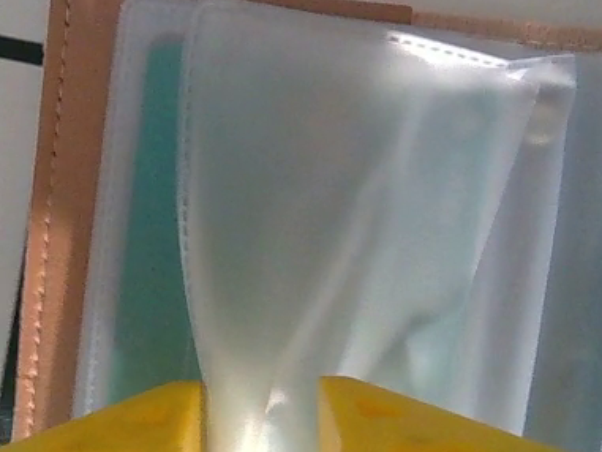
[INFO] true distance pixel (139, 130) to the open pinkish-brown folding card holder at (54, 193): 0.020 metres
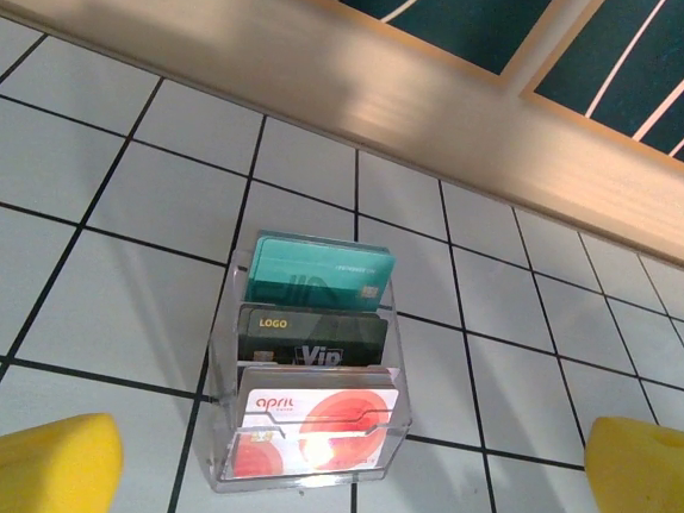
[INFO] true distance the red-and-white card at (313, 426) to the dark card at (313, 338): 0.048 metres
